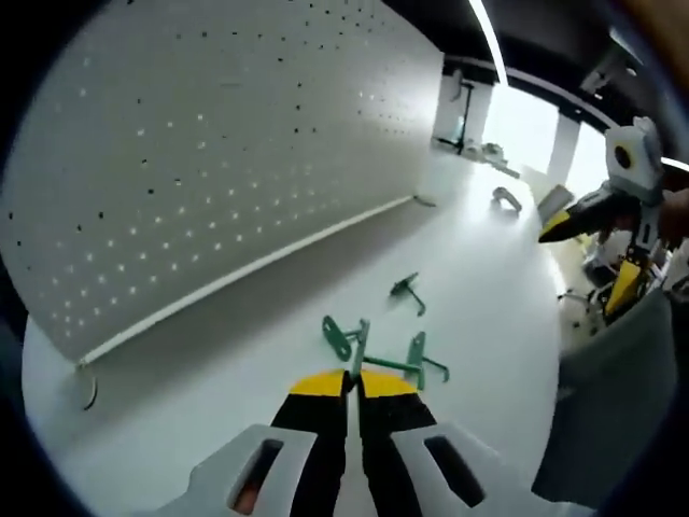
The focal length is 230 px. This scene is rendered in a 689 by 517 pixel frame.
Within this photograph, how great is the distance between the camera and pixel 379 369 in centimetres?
17.9

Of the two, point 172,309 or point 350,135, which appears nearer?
point 172,309

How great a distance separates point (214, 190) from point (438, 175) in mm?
810

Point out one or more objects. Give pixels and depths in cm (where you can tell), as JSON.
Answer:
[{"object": "white perforated mounting plate", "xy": [206, 162], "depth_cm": 15.5}, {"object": "white table", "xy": [206, 378], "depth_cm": 14.7}, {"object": "green hook assembly", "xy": [361, 338]}]

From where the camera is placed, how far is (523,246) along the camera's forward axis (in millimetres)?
409

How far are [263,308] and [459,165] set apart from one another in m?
1.307

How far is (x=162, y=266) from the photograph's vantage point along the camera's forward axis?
0.536 feet

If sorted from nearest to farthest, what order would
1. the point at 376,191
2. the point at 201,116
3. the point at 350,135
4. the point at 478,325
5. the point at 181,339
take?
the point at 201,116 → the point at 181,339 → the point at 478,325 → the point at 350,135 → the point at 376,191

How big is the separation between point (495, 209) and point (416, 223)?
0.373 m

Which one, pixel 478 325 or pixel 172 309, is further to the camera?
pixel 478 325

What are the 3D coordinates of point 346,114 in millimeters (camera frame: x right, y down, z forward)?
(-2, -187, 245)

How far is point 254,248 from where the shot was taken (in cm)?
24.9

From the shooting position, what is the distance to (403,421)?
60 millimetres

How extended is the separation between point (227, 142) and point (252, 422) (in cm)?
22.9

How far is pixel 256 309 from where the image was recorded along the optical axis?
21.5 cm

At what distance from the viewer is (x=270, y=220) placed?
0.248 meters

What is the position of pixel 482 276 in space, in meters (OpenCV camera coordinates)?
(0.202, 0.019, 0.301)

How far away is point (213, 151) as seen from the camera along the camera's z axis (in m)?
0.155
